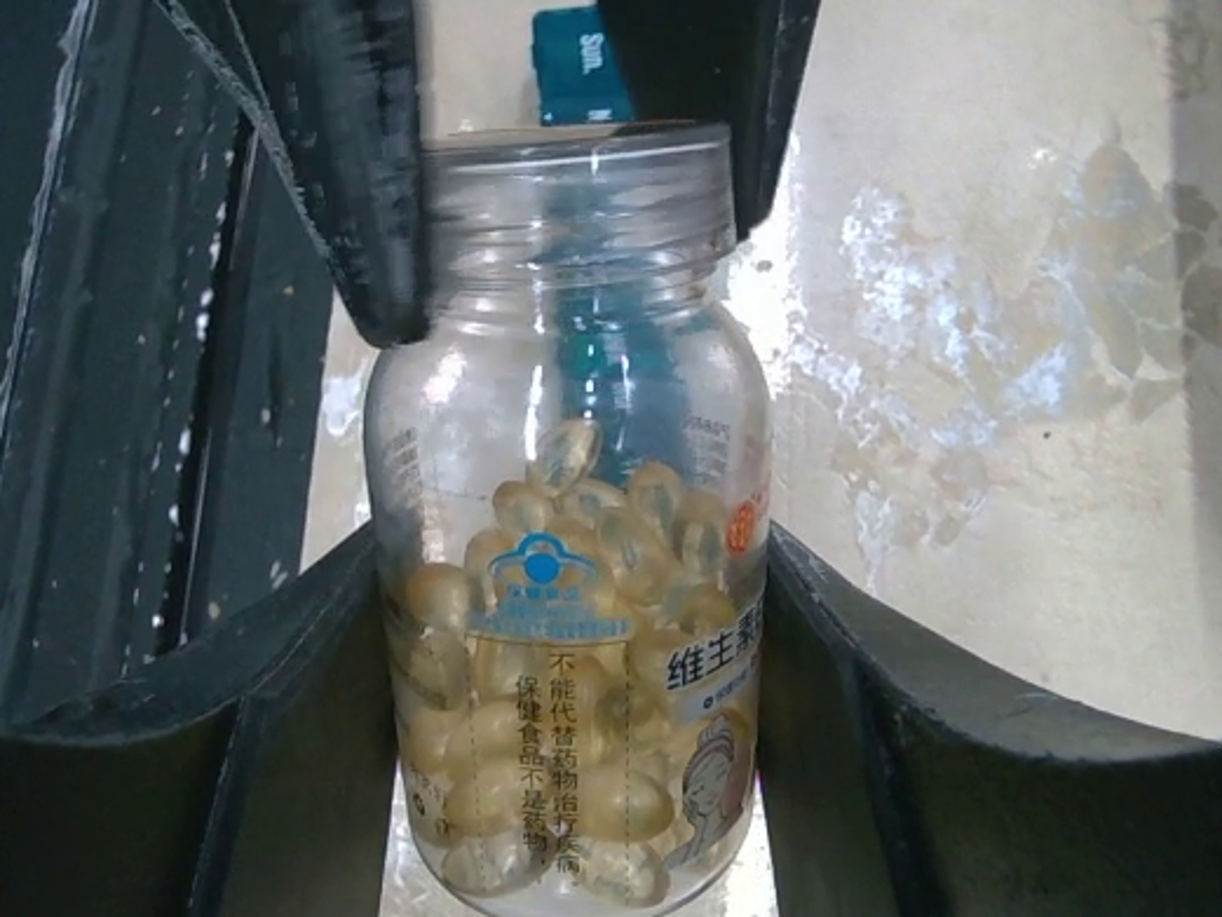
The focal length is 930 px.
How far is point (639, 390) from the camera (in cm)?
9.8
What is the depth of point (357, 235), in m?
0.087
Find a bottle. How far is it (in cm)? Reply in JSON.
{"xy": [566, 446], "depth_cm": 9.7}
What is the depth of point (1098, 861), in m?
0.052
